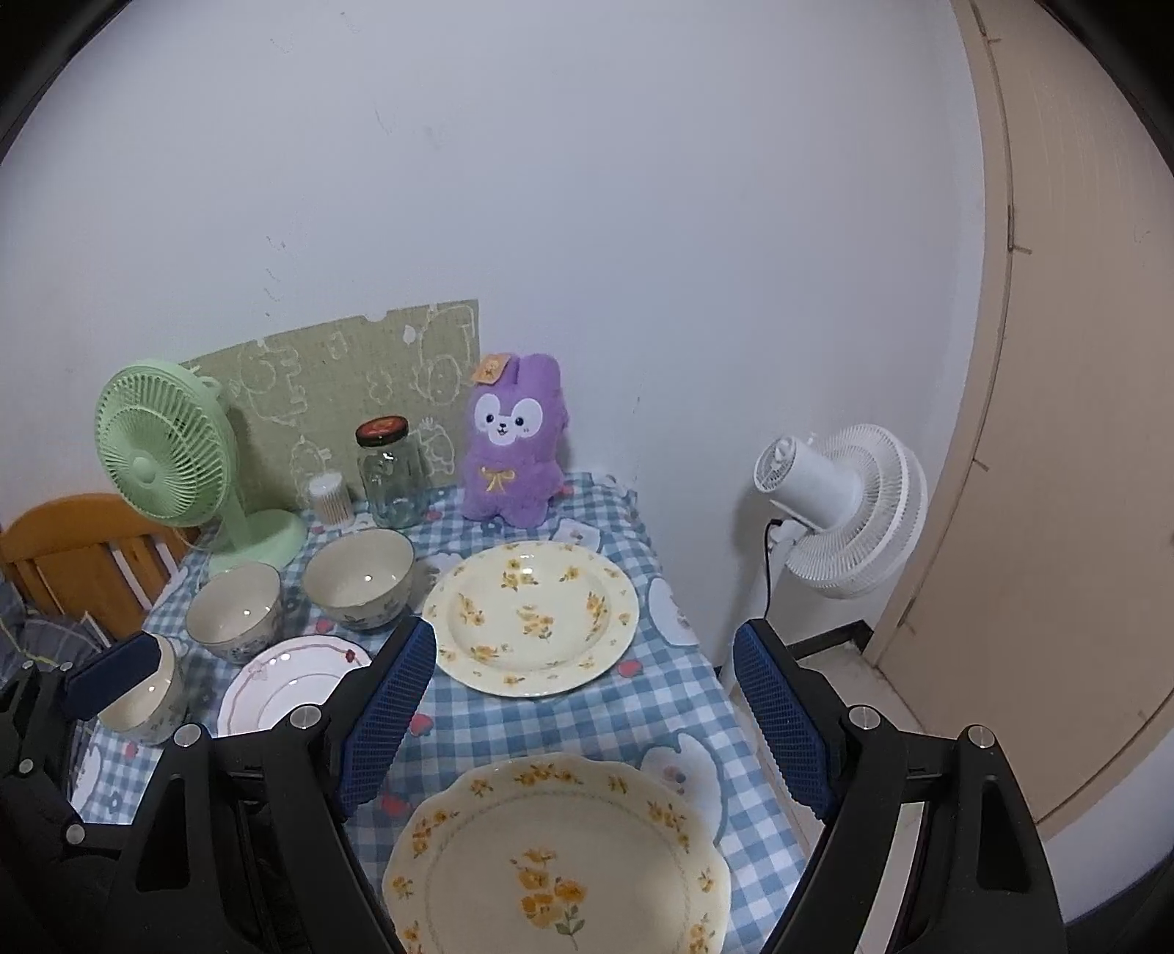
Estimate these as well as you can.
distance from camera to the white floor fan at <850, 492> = 60 cm.
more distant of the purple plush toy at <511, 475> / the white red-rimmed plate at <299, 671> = The purple plush toy.
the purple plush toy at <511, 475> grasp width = 11 cm.
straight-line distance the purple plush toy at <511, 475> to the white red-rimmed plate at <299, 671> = 34 cm.
